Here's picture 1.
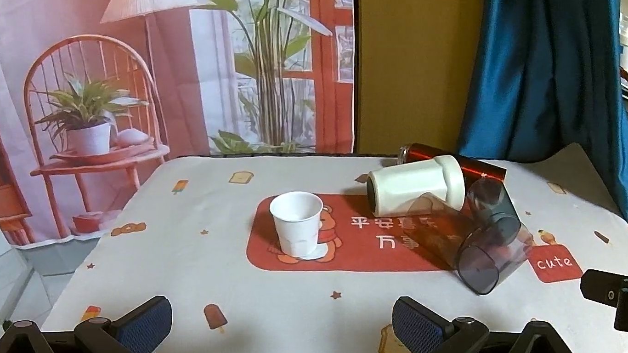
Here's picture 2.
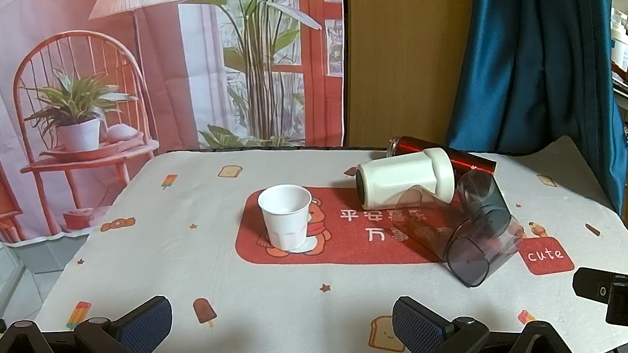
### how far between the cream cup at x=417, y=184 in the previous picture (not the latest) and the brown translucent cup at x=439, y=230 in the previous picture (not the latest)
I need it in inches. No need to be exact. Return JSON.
{"estimate_in": 3}

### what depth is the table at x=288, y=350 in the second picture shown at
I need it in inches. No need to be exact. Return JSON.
{"estimate_in": 13}

